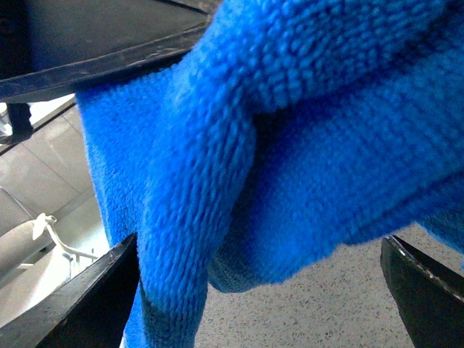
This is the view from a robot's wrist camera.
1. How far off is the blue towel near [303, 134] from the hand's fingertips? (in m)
0.050 meters
